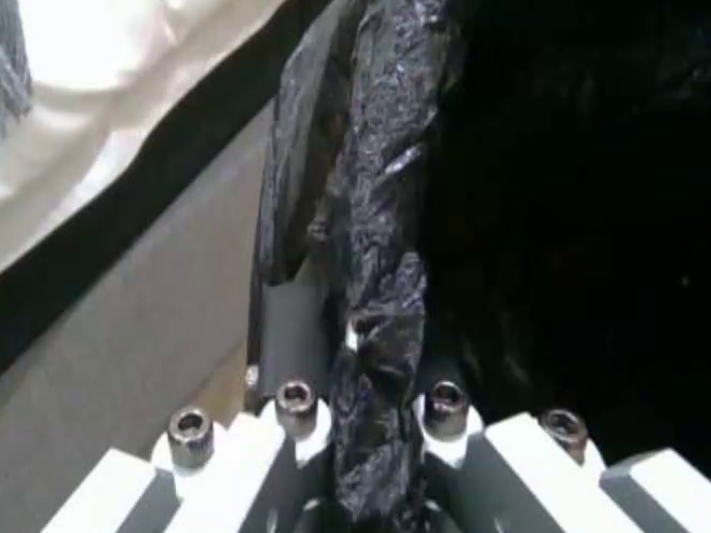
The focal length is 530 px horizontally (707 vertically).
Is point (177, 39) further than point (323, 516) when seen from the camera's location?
Yes

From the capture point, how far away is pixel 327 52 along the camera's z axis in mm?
133

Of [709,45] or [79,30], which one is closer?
[709,45]

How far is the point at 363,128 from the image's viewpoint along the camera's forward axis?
0.10m

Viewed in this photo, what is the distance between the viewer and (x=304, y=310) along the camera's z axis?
0.12 m

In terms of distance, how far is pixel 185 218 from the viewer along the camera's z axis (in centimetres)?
48.1

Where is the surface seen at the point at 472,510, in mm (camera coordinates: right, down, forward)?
(20, 32, 94)

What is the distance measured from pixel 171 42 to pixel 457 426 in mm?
337

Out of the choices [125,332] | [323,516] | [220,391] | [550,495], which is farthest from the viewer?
[220,391]

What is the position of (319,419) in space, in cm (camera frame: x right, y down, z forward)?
(-0.7, 2.1, 9.9)

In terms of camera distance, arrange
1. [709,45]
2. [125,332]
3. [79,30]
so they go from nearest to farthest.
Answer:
1. [709,45]
2. [79,30]
3. [125,332]

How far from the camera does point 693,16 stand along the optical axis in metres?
0.17

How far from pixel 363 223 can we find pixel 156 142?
37.3 centimetres

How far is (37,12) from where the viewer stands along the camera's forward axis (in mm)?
259

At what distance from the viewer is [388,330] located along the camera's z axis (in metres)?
0.10

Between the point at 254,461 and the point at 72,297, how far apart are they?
0.37 m

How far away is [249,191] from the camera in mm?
555

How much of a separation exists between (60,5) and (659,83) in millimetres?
281

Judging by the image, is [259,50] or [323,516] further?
[259,50]

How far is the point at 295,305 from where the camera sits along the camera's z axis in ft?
0.39

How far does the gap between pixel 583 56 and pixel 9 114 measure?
0.26 m

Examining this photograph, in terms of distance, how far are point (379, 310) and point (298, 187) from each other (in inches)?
1.89

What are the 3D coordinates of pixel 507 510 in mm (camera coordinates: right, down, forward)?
(23, 28, 85)
